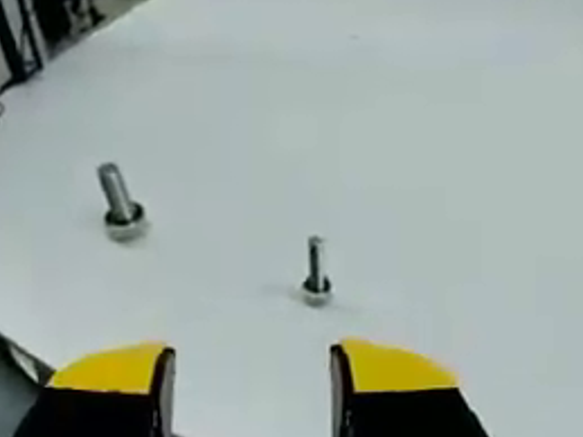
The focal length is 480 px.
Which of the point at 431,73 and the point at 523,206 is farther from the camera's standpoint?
the point at 431,73

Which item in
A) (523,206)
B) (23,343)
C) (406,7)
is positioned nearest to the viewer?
(23,343)

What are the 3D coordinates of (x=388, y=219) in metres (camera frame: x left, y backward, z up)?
(-0.082, -0.401, -0.002)

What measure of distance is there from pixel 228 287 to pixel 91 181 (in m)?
0.21

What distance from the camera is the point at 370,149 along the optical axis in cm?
47.3

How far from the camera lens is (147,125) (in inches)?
21.25

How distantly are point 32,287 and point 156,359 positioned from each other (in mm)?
325

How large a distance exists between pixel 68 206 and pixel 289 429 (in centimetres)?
30.8

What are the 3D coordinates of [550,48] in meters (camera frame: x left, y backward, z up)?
(-0.409, -0.623, 0.240)

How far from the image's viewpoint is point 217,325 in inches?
13.16

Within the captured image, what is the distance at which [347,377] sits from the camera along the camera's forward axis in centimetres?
9.9

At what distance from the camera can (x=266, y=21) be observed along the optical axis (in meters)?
0.76

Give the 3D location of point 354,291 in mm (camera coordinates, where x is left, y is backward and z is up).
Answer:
(-47, -350, -55)

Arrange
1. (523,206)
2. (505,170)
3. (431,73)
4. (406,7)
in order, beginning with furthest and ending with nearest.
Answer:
(406,7) > (431,73) > (505,170) > (523,206)

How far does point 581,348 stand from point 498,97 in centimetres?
34.1

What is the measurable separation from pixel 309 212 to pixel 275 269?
68 mm

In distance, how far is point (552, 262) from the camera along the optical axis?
0.35 metres

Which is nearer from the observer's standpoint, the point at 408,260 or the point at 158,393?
the point at 158,393

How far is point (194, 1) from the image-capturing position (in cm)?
89.0

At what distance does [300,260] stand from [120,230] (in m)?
0.15

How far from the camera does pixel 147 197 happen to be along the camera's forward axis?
1.452 ft

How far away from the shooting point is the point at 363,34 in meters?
0.69

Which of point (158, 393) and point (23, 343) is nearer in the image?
point (158, 393)
